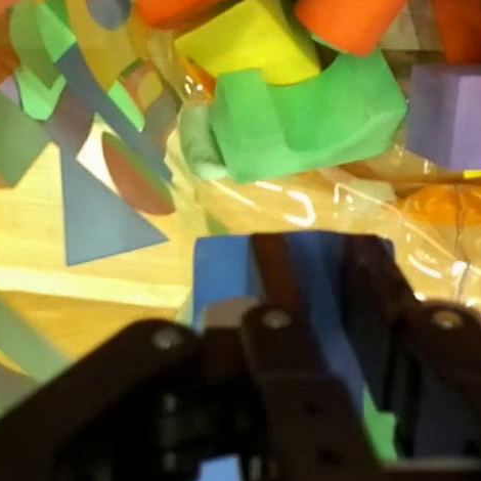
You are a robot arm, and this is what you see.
A ruler laid along the green notched block seen at (308, 117) would read about 8 centimeters.
The green notched block seen at (308, 117) has a width of 4 centimeters.
The nearer to the camera, of the purple block seen at (454, 114) and the blue block seen at (222, 262), is the blue block.
The real-world distance between the green notched block seen at (308, 117) and the blue block seen at (222, 262) is approximately 16 centimeters.
The depth of the green notched block seen at (308, 117) is 31 centimeters.
